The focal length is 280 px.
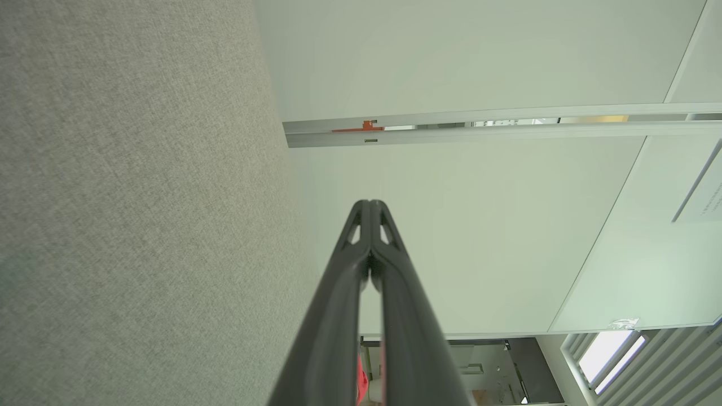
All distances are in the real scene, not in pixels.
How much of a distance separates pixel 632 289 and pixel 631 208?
0.430m

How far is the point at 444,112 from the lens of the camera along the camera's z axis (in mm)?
692

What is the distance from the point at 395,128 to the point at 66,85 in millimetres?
660

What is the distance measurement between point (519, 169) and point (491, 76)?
0.287m

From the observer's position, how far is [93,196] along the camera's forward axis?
0.135m

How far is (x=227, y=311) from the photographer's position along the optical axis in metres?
0.243

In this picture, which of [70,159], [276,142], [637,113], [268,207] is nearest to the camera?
[70,159]

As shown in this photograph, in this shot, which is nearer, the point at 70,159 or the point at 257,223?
the point at 70,159

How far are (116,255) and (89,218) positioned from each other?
1.01 inches

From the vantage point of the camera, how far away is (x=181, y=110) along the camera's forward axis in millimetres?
197

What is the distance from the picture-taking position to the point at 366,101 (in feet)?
2.253

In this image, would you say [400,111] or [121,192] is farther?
[400,111]

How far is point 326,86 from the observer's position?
0.672m

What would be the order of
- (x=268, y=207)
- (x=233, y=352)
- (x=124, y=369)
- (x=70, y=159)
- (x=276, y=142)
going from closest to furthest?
(x=70, y=159), (x=124, y=369), (x=233, y=352), (x=268, y=207), (x=276, y=142)

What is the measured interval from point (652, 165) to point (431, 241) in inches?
26.68

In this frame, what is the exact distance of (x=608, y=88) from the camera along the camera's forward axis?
636 mm

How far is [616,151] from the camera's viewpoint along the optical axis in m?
0.730

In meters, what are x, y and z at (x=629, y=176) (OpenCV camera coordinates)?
(0.791, -0.049, 0.778)

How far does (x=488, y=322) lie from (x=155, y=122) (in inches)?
54.85

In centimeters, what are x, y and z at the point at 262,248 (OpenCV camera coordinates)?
(-11.3, 6.4, 31.4)

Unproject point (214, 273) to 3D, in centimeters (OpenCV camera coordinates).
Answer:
(-12.4, 6.8, 22.8)

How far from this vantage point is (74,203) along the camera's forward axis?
0.126m
